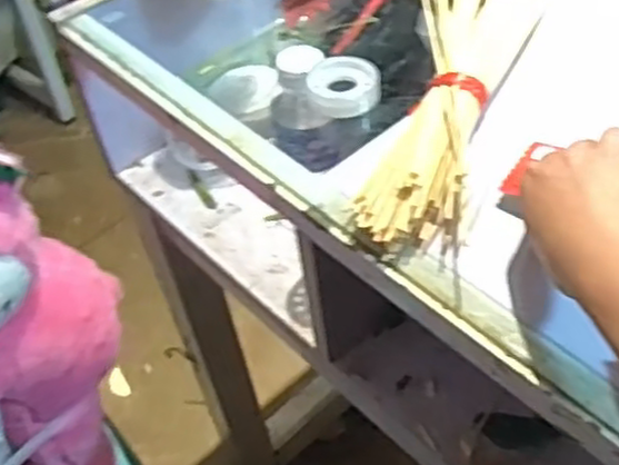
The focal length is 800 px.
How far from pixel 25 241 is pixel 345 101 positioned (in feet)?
0.729

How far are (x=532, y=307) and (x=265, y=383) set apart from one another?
86.7 cm

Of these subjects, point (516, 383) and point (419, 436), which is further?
point (419, 436)

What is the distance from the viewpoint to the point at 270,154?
0.534 meters

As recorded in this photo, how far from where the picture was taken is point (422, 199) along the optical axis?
1.477 ft

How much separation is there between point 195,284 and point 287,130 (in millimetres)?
230

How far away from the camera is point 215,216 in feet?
2.380

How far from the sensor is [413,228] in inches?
17.87

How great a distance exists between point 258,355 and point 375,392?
0.647 m

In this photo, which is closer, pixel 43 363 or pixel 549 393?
pixel 549 393

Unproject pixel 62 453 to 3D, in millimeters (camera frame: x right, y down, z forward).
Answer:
(-176, 159, 640)

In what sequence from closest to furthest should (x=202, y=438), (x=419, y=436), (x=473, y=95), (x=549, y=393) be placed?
1. (x=549, y=393)
2. (x=473, y=95)
3. (x=419, y=436)
4. (x=202, y=438)

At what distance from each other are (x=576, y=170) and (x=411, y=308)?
0.122m

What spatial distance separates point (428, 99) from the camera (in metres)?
0.512

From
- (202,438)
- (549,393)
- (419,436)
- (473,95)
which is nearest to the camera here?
(549,393)

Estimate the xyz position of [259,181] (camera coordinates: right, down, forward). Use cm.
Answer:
(-3.0, -3.3, 52.0)

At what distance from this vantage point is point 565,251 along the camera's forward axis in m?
0.365

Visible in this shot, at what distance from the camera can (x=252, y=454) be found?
3.732 feet

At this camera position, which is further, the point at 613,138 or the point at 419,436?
the point at 419,436

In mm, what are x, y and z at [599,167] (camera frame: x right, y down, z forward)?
(147, -33, 386)

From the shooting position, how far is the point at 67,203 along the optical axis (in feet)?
5.125

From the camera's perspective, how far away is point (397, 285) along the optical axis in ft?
1.479

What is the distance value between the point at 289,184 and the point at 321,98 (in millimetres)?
77
